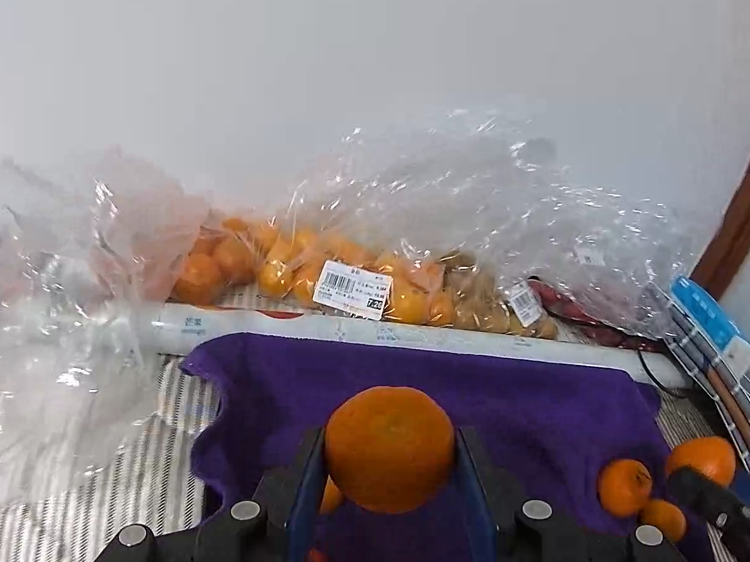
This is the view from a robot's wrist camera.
What would you say the width of the orange seen at (x=390, y=439) is?
Answer: ~0.037 m
From this vantage point, how far off is the purple towel seen at (x=554, y=425)?
Answer: ~0.275 m
How much distance lies between the orange seen at (x=390, y=439) and the purple towel seen at (x=554, y=425), point to point?
Answer: ~0.216 m
